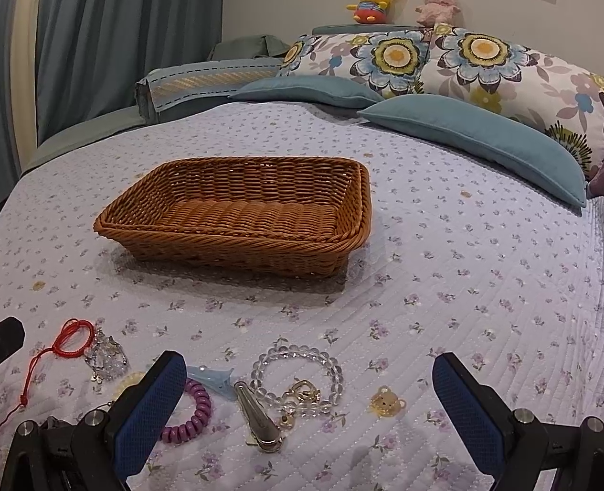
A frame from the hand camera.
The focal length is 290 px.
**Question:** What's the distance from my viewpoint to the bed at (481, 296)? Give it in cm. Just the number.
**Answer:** 24.3

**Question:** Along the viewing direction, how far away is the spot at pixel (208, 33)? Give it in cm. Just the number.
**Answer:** 189.2

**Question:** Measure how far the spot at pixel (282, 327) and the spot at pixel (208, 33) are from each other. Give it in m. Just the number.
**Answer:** 2.602

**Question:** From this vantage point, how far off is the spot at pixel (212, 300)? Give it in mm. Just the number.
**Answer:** 250

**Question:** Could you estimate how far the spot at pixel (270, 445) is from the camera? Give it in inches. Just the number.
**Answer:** 5.5

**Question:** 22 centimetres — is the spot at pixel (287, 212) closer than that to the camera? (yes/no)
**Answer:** no

